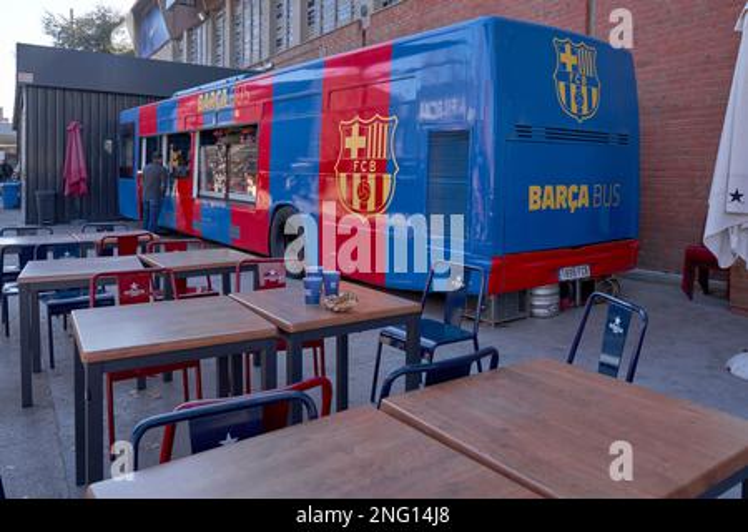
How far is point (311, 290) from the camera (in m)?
3.557
